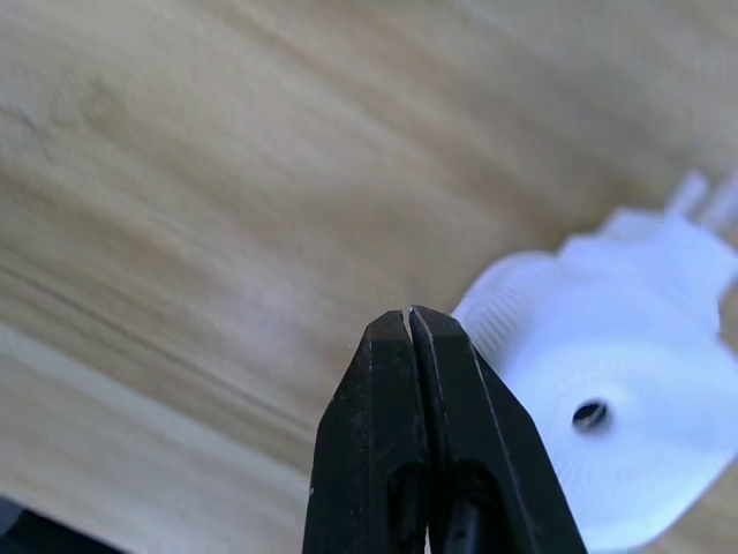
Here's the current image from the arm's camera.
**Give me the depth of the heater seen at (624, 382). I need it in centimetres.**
9.6 cm

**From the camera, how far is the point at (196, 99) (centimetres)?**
12.1 cm

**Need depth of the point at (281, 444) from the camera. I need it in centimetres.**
15.0 cm

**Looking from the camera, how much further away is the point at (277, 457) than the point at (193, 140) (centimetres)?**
2.8 cm

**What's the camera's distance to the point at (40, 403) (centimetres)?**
14.6 cm

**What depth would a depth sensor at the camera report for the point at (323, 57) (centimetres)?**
11.8 cm

